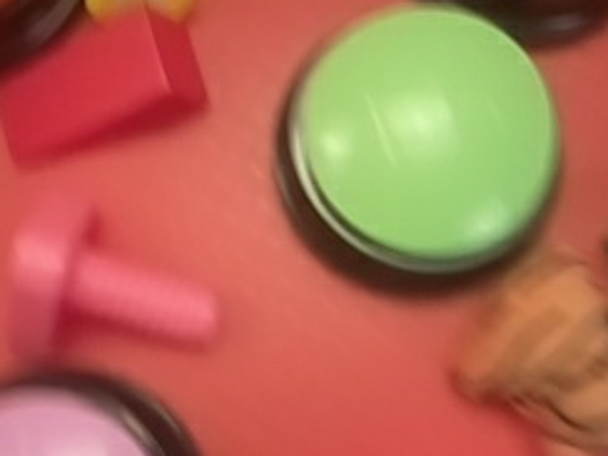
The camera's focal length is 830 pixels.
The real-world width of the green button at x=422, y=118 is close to 7.4 centimetres.
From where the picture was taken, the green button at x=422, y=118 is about 22.4 centimetres away.
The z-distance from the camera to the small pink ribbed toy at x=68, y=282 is 22.0 centimetres.
